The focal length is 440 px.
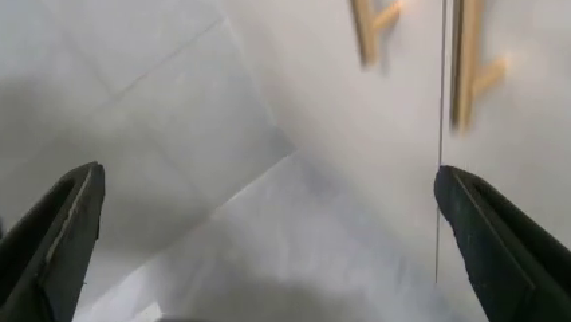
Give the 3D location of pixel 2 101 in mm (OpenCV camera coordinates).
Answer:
(-391, -83, 575)

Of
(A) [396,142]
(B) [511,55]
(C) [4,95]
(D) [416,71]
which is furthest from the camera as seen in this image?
(C) [4,95]

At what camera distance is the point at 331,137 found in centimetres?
62.3

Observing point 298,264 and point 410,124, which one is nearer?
point 410,124

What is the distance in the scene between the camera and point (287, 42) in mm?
506

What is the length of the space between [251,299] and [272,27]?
0.530m

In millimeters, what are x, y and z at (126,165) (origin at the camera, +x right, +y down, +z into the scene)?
(-283, 8, 760)

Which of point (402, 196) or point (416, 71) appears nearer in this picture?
point (416, 71)

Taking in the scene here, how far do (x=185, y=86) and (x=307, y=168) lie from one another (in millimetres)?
340

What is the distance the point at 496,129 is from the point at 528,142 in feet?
0.072

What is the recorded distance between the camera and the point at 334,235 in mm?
853

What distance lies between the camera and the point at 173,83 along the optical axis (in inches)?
27.82

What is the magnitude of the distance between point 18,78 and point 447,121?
53.9cm

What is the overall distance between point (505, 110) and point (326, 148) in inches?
16.33

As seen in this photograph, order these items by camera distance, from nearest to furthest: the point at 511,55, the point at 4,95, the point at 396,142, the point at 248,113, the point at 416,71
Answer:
the point at 511,55 < the point at 416,71 < the point at 396,142 < the point at 4,95 < the point at 248,113

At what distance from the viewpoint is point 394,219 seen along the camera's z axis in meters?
0.623

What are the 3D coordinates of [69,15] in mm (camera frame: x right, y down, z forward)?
(-281, -189, 555)

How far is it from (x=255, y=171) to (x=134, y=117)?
1.028 feet

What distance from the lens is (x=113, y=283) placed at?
93.6 cm

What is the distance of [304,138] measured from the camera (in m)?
0.764

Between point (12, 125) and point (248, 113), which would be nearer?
point (12, 125)

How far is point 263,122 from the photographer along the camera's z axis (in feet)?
2.848

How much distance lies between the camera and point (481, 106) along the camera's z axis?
0.287 meters
